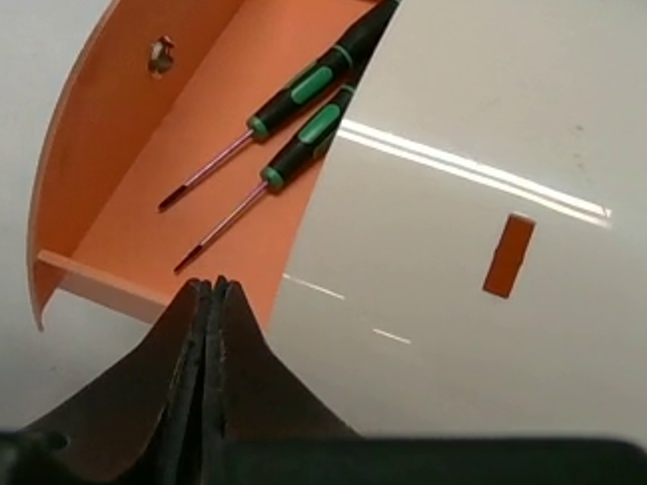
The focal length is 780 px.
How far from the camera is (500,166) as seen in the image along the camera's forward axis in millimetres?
217

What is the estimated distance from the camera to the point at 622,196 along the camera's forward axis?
0.697 ft

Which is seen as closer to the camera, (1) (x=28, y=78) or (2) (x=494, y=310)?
(2) (x=494, y=310)

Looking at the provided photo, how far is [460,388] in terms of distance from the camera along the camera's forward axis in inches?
8.56

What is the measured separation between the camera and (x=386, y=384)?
0.223 meters

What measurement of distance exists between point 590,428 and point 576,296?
35mm

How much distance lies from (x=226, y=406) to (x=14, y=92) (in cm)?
53.5

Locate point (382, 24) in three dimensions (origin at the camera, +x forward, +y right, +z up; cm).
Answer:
(32.4, 2.4, 9.0)

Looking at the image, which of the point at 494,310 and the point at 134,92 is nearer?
the point at 494,310

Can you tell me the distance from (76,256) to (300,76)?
0.113 meters

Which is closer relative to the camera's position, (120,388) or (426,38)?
(120,388)

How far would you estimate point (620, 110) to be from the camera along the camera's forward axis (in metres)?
0.224

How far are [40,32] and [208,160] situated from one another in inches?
14.24

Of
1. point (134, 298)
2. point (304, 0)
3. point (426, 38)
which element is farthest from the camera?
point (304, 0)

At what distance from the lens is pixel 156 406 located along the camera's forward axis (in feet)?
0.284

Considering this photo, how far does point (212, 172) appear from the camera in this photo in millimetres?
302

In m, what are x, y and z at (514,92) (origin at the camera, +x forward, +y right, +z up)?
(0.226, 0.054, 0.043)

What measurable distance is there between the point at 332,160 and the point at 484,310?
0.189 ft

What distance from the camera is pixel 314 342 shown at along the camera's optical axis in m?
0.226

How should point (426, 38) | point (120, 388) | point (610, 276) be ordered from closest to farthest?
point (120, 388) → point (610, 276) → point (426, 38)

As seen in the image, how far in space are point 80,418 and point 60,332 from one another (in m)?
0.400

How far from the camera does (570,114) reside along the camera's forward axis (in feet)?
0.733

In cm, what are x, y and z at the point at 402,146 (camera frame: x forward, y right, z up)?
(22.0, 2.2, 2.7)
